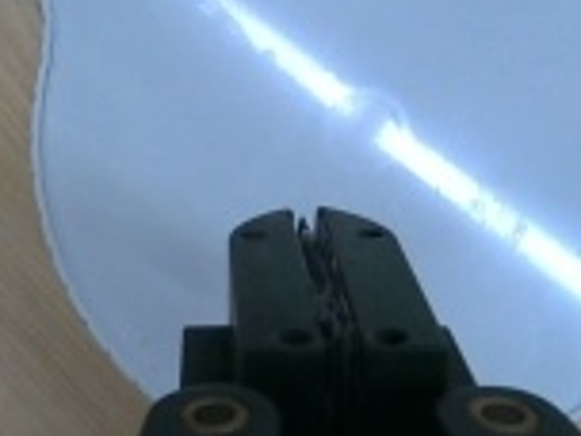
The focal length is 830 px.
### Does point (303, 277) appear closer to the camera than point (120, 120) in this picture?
yes

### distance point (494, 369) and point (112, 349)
3.7 in

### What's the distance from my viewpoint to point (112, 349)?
8.0 in

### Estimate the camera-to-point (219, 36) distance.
8.3 in

